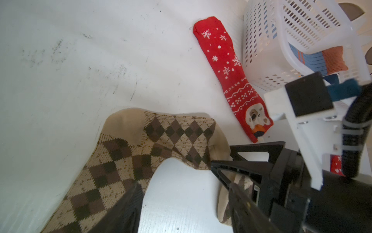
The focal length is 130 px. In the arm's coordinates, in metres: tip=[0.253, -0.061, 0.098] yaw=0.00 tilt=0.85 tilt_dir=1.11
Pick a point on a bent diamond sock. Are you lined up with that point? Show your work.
Bent diamond sock: at (161, 137)
Where the gripper would land if it went straight down: (155, 173)
Gap right in the picture ≈ 0.005 m
Gap up in the picture ≈ 0.044 m
Picture right, in the arm's axes = (cos(yaw), sin(yaw)) = (cos(0.00), sin(0.00)) = (1.000, 0.000)
Picture up, in the arm's axes = (-sin(yaw), cos(yaw)) = (0.000, 1.000)
Move = gap right × picture right + gap up × picture up = 0.005 × (1.000, 0.000) + 0.044 × (0.000, 1.000) = (0.005, 0.044) m
Target = tip + move = (0.253, -0.061) + (0.005, 0.044) = (0.258, -0.017) m
Length of the move = √(0.005² + 0.044²) = 0.044 m
Lined up (within 0.02 m)? 0.044 ≥ 0.02, so no
